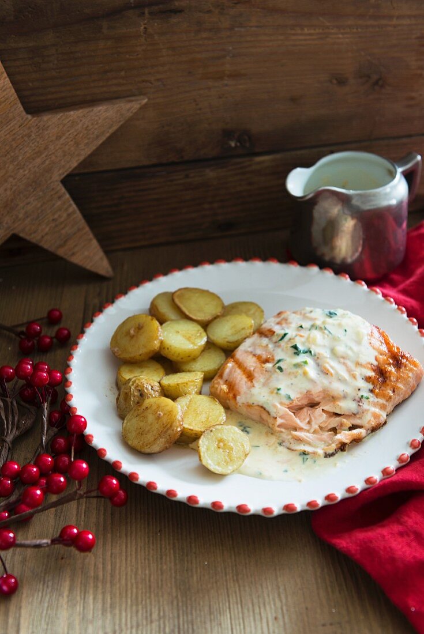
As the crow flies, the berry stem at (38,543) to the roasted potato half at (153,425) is 12.1 cm.
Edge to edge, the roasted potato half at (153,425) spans 3.8 cm.
